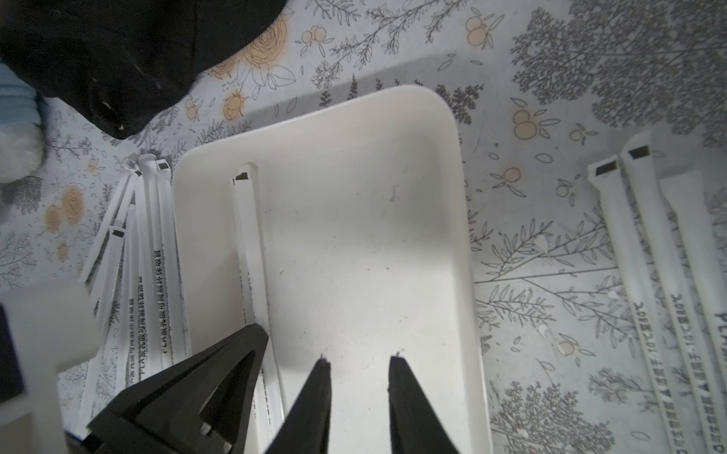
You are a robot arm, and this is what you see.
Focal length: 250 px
1. How far away does pixel (475, 106) sit from the point where this was shot?
About 153 mm from the camera.
2. Let me know the depth of pixel (274, 420).
Its depth is about 197 mm.
3. How far away does pixel (570, 282) sit from the point where this was shot?
It's about 142 mm away.
4. Determine whether pixel (387, 327) or pixel (509, 151) is closer to the camera.
That's pixel (509, 151).
5. Check whether pixel (312, 31) lies at a greater depth than pixel (642, 73). (yes/no)
Yes
6. Straight-line distance, pixel (475, 106) to pixel (312, 31)?
The distance is about 125 mm.
